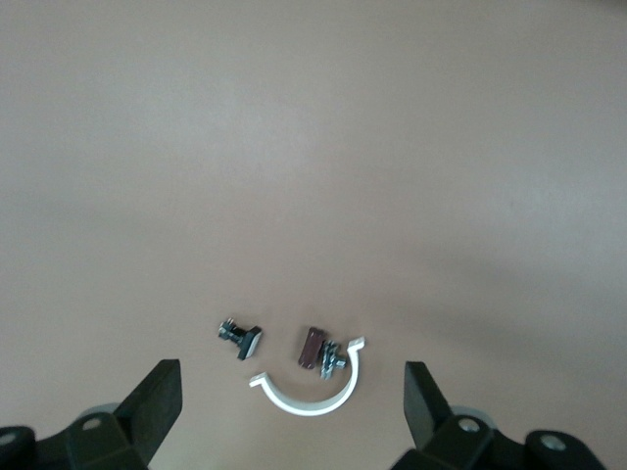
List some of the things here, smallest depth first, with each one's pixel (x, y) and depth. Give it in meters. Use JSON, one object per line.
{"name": "metal screw", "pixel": [331, 360], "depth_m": 0.599}
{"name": "white curved handle", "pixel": [293, 406], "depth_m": 0.623}

